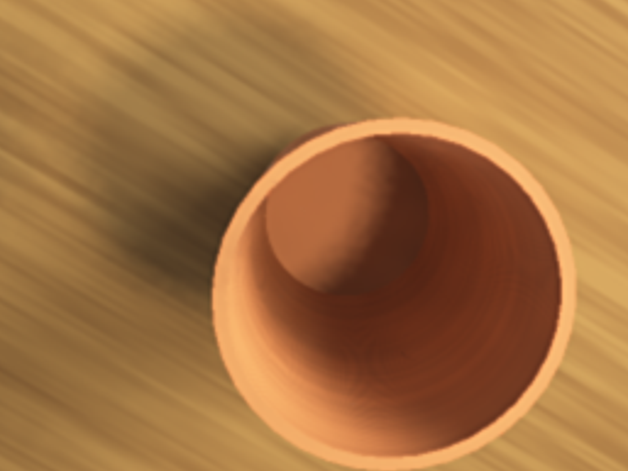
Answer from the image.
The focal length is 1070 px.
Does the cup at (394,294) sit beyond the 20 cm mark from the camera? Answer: Yes
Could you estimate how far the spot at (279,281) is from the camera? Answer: 30.0 cm
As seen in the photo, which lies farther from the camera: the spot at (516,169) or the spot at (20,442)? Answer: The spot at (20,442)
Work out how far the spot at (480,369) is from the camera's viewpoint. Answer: 25.4 cm
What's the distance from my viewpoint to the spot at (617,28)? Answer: 31.1 cm
